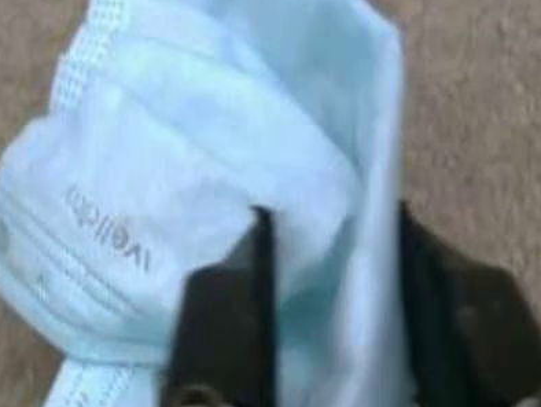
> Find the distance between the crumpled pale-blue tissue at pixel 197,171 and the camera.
13.0 cm
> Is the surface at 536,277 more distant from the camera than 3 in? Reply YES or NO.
YES
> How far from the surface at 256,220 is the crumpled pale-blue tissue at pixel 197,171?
1.7 cm
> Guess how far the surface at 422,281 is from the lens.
11.1 cm
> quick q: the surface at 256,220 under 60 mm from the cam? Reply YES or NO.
NO
